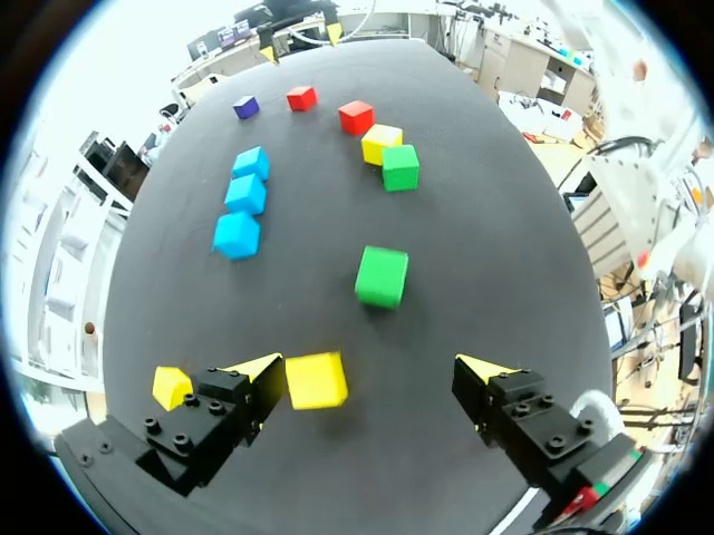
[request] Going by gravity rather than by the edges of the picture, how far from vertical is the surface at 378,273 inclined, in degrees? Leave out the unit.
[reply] 90
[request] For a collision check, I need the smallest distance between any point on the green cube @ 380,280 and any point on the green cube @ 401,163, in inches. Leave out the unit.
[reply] 2.8
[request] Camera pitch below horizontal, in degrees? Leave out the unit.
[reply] 67
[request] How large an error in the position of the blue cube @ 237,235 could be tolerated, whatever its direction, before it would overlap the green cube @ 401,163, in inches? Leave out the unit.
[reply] 4.7
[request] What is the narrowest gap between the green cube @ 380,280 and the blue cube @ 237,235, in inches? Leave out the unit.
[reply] 4.0
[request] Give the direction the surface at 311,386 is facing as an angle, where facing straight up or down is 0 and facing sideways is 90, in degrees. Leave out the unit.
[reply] 2
